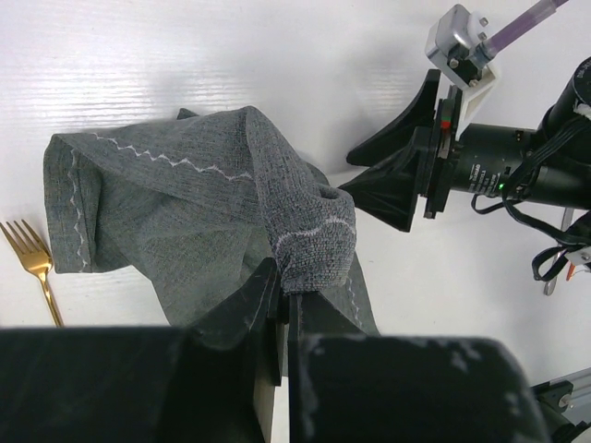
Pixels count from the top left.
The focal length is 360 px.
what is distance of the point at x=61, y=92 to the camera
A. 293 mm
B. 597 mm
A.
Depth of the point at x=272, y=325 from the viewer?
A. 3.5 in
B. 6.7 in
A.
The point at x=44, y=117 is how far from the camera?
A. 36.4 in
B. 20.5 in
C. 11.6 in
C.
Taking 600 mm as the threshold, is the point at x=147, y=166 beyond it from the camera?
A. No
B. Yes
A.
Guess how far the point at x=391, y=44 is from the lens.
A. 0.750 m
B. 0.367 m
B.
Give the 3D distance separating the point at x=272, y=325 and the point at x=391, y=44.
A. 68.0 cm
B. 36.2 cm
B.
